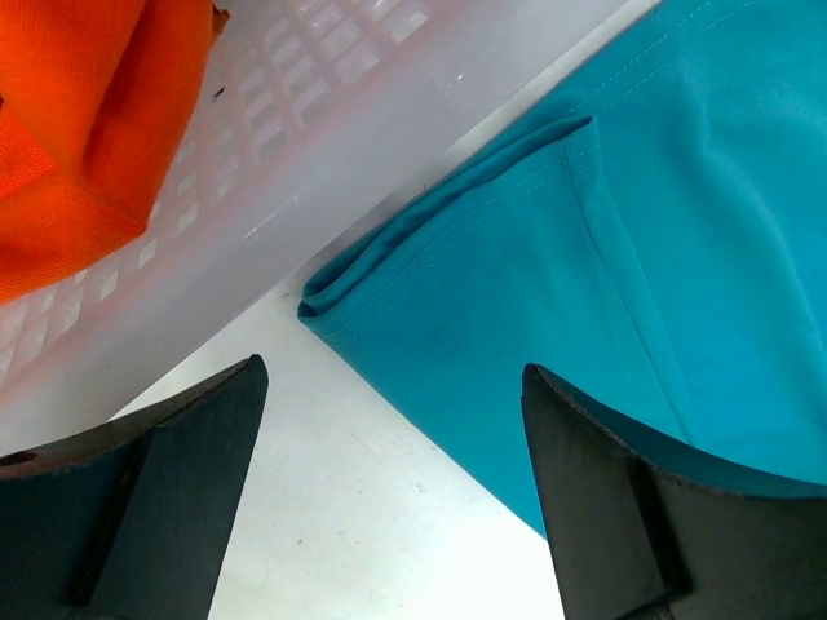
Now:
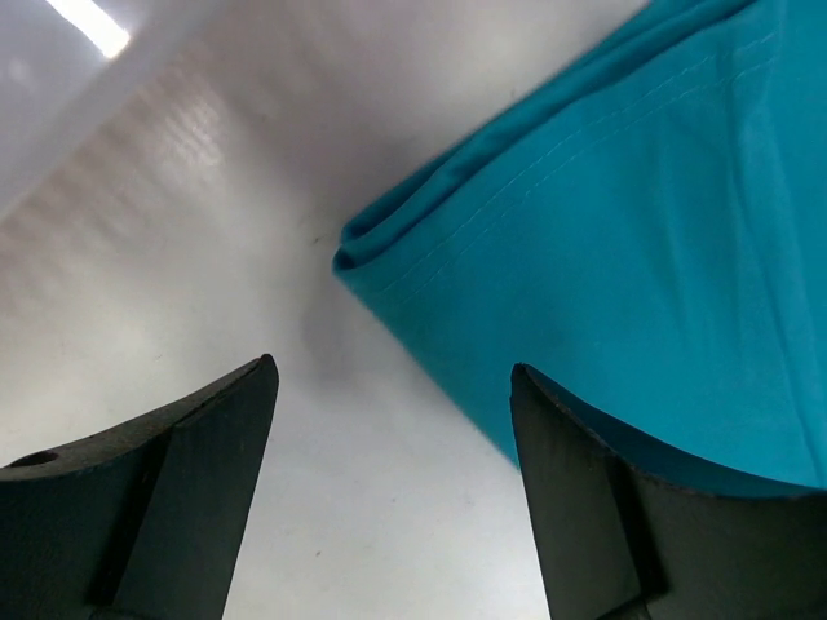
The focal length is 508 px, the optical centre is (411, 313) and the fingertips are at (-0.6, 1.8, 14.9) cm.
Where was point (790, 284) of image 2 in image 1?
[644, 306]
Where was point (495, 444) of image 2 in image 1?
[438, 443]
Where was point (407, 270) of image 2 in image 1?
[354, 315]
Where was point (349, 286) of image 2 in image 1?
[311, 329]
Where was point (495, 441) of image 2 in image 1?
[437, 440]
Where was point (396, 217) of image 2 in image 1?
[344, 278]
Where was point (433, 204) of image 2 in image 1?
[371, 267]
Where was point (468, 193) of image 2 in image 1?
[395, 258]
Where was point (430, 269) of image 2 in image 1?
[371, 313]
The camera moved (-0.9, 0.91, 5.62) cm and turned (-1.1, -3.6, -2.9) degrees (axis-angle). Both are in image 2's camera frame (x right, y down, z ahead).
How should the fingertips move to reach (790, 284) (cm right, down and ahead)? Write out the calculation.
In image 1: (644, 306)
Lens distortion: small
Corrected for the turn = (644, 306) rotated by (1.1, 3.6, 2.9) degrees = (684, 309)
Disparity in x = 684 - 790 = -106 px
Pixels from centre = 684 - 411 = 273 px
Depth = (focal length * move right - pixels from centre * move ahead) / disparity = (508 * (-0.9) - 273 * 5.62) / (-106) = (-457.2 - 1534.26) / (-106) = -1991.46 / (-106) = 18.8 cm
Right of the camera: about 14.2 cm
Down from the camera: about -1.1 cm
From the fingertips = (right, down, depth) - fingertips = (14.2, -1.1, 18.8) - (-0.6, 1.8, 14.9) = (14.8, -2.9, 3.9) cm
Between the fingers? no
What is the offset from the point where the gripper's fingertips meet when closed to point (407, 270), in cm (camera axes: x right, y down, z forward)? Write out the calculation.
In image 1: (354, 315)
Lens distortion: small
Corrected for the turn = (354, 315) rotated by (1.1, 3.6, 2.9) degrees = (386, 303)
Disparity in y = 303 - 270 = 33 px
Pixels from centre = 303 - 313 = -10 px
Depth = (focal length * move down - pixels from centre * move ahead) / disparity = (508 * 0.91 - (-10) * 5.62) / 33 = (462.28 - (-56.2)) / 33 = 518.48 / 33 = 15.7 cm
Right of the camera = (x - centre x) * depth / focal length = (407 - 411) * 15.7 / 508 = -0.1 cm
Down from the camera = (y - centre y) * depth / focal length = (270 - 313) * 15.7 / 508 = -1.3 cm
From the fingertips = (right, down, depth) - fingertips = (-0.1, -1.3, 15.7) - (-0.6, 1.8, 14.9) = (0.5, -3.1, 0.8) cm
Between the fingers? no
